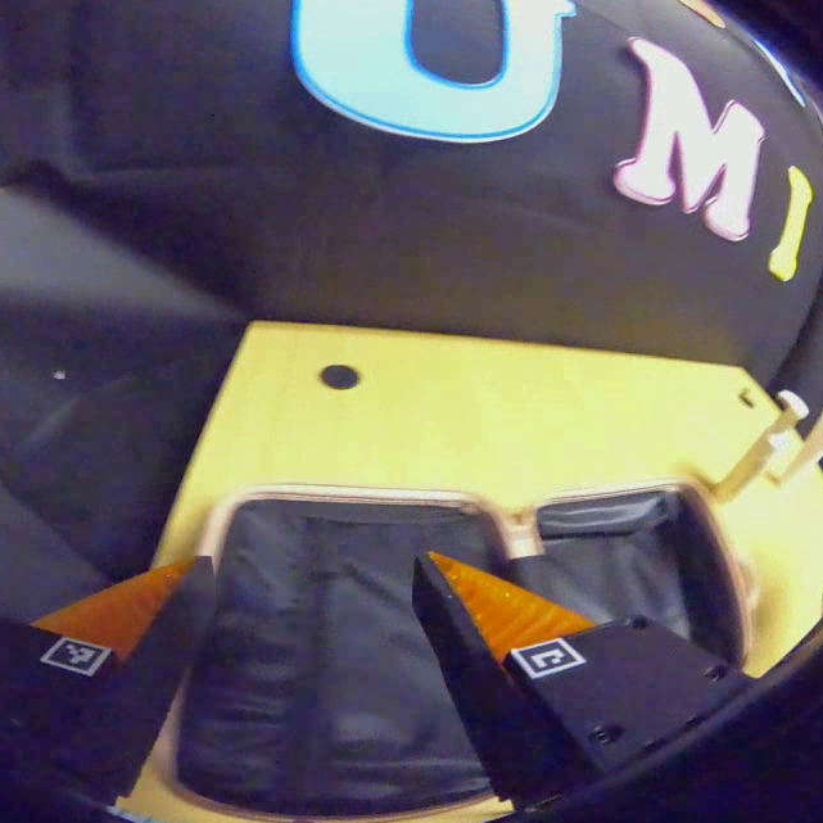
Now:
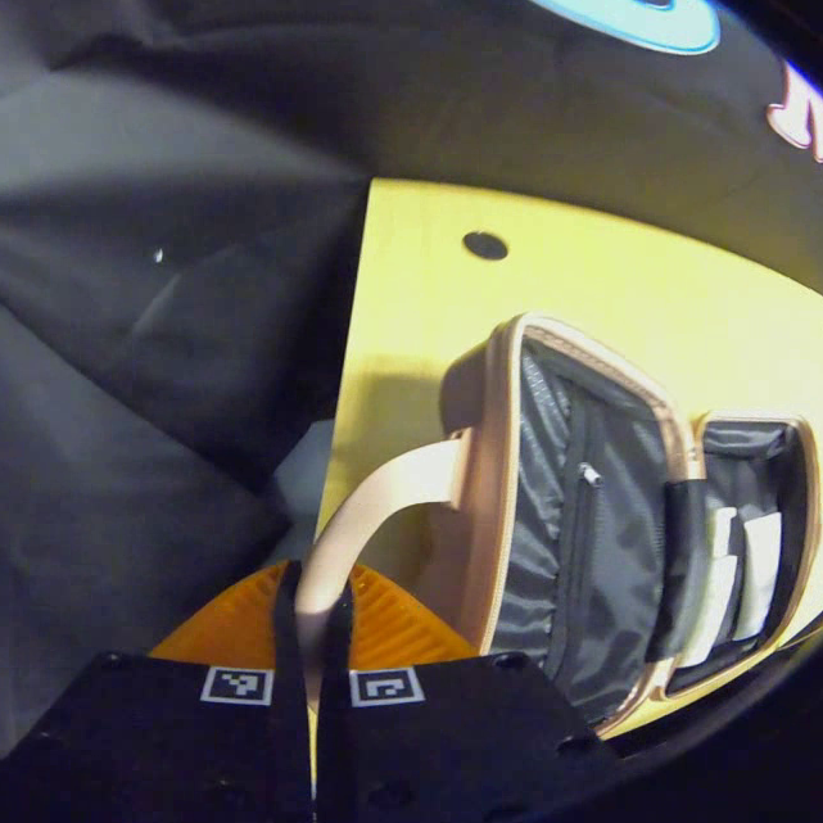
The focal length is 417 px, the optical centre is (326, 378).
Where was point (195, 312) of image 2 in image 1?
[89, 440]
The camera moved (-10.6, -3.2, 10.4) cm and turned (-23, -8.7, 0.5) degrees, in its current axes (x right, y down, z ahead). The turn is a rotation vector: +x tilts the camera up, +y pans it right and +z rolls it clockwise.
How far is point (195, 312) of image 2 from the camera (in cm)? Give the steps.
Match in image 1: (89, 440)
Lens distortion: too large to triangulate
Depth by eye ≈ 47.0 cm
